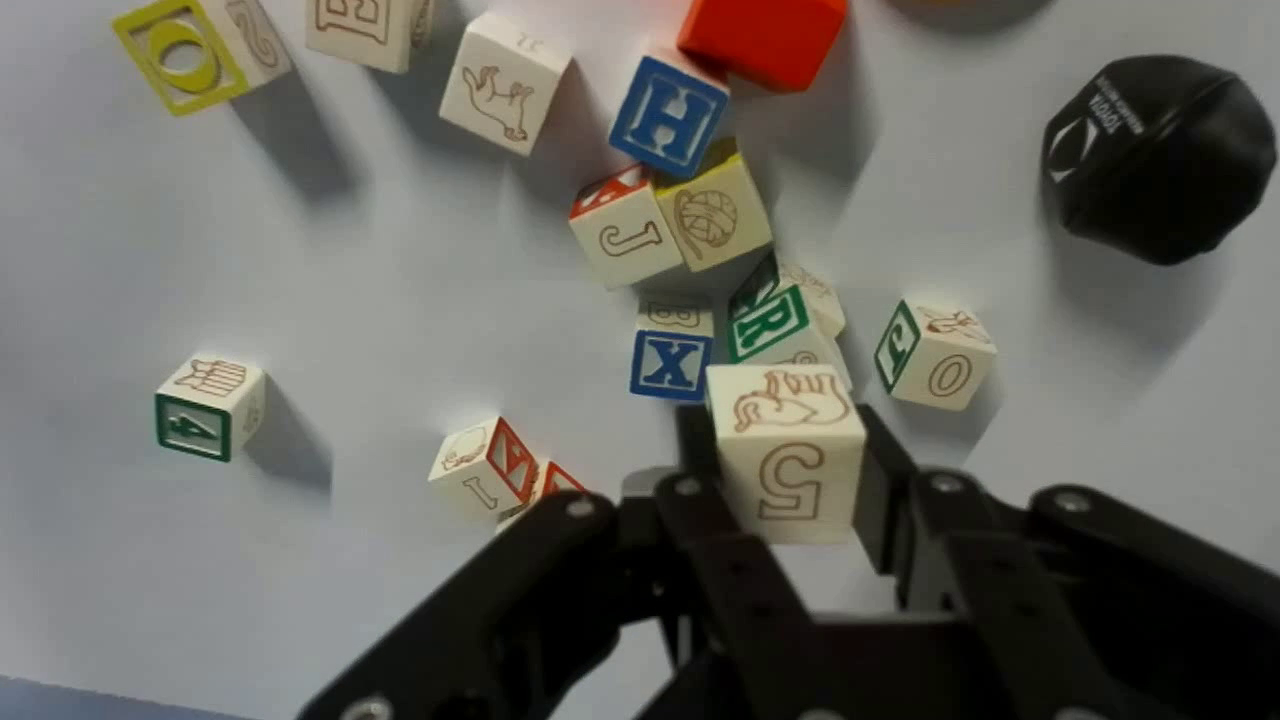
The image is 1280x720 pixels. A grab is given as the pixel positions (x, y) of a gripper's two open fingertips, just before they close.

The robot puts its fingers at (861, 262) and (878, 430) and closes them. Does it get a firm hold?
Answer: No

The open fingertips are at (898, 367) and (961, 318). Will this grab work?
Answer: No

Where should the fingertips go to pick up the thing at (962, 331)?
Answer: [[916, 250], [932, 421]]

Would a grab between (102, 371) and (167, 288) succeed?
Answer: No

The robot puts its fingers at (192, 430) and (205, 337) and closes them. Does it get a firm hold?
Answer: Yes

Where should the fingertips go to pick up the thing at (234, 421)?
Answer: [[162, 378], [286, 411]]

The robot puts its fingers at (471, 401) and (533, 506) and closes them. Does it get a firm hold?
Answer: Yes

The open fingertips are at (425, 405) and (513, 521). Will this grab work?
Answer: Yes

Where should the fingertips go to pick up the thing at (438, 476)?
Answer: [[421, 464], [557, 452]]

